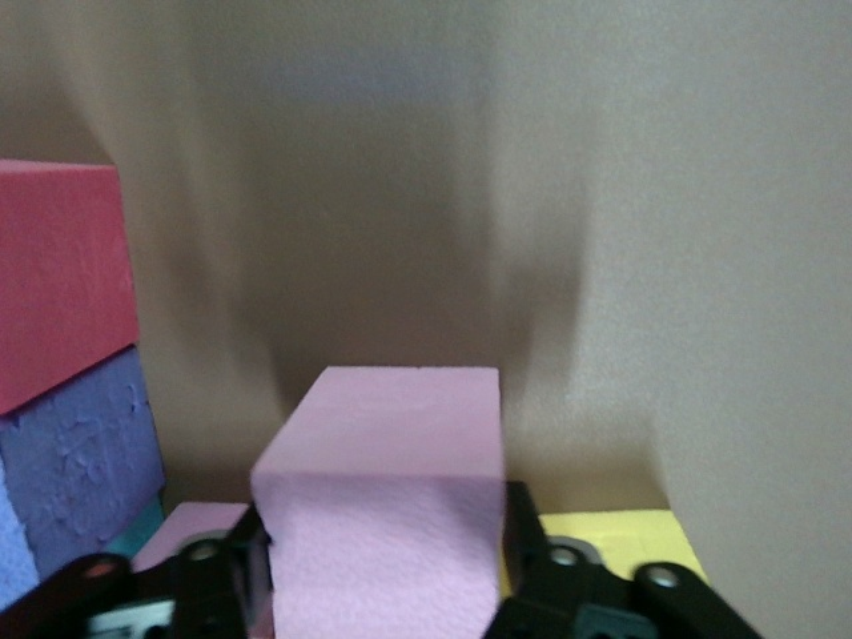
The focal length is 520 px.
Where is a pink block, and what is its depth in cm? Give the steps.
Position in the image: (377, 486)
Endpoints: (257, 503), (502, 503)
Size in pixels = 502 - 257 = 245 px
True size ≈ 5.8 cm
Distance = focal length * true size / size in pixels = 520 * 5.8 / 245 = 12.3 cm
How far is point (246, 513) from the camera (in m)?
0.133
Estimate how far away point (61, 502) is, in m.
0.153
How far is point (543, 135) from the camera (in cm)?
14.9
